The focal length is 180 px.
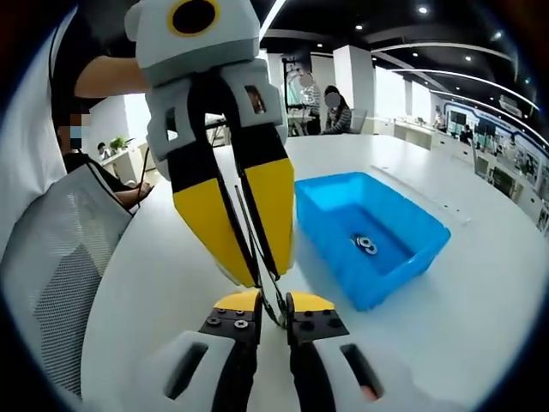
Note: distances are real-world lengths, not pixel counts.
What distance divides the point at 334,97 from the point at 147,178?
355.0 centimetres

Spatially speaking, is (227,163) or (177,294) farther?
(227,163)

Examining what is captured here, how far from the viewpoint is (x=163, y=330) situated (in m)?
0.113

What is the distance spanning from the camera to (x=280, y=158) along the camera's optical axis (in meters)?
0.076

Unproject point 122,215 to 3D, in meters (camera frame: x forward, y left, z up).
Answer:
(0.262, 0.299, -0.011)

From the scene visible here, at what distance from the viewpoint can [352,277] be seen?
12.9 cm

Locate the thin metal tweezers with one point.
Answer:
(248, 228)

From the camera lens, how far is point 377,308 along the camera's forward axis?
12.3cm

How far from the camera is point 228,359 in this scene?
4.2 cm

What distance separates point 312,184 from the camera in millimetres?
230

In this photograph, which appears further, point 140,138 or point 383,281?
point 140,138

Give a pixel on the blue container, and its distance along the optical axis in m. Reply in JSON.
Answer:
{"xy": [413, 257], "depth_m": 0.101}

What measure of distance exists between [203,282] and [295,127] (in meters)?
2.383

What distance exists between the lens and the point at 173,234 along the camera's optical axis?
9.17 inches

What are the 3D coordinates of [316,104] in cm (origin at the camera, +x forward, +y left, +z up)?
(208.4, -55.9, 141.3)

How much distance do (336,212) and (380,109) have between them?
16.976 ft

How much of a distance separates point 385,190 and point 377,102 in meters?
5.097

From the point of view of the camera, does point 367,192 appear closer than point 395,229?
No

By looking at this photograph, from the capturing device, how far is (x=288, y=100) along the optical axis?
1.693m
